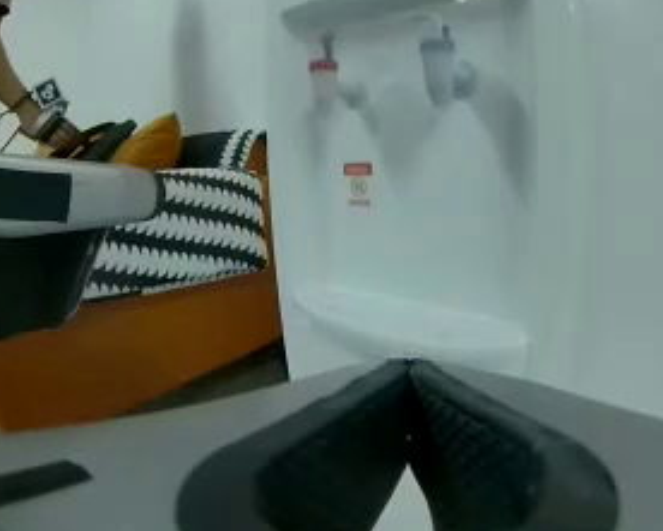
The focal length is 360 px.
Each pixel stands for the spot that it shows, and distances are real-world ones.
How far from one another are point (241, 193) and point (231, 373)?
0.41m

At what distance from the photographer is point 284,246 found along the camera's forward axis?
0.39 meters

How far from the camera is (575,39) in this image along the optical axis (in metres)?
0.16

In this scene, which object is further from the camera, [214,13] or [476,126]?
[214,13]

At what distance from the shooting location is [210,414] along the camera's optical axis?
0.09 m

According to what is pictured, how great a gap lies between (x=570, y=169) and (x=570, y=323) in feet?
0.37

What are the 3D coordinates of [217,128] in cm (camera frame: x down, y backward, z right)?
(-38.0, -101.2, -34.3)

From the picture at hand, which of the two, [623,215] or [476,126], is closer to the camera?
[476,126]

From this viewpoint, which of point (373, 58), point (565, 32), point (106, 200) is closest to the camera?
point (106, 200)

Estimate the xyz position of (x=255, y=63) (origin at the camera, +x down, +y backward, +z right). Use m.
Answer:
(-0.491, -0.832, -0.210)

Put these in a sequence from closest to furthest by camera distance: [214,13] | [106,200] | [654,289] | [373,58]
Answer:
[106,200]
[373,58]
[654,289]
[214,13]

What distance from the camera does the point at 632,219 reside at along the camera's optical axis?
1.225 ft

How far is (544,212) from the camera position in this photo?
0.21 meters

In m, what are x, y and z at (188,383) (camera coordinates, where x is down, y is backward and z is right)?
(0.249, -0.779, -0.301)

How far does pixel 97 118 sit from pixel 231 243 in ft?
5.77

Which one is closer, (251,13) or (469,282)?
(469,282)

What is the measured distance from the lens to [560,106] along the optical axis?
7.23 inches

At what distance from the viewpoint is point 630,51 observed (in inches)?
12.16

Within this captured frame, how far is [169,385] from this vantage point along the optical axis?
2.389ft

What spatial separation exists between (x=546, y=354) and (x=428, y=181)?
16.7 centimetres

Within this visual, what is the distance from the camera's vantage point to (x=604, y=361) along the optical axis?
44.3cm

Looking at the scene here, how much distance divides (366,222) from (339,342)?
0.12 m

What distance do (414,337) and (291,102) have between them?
25.0 centimetres
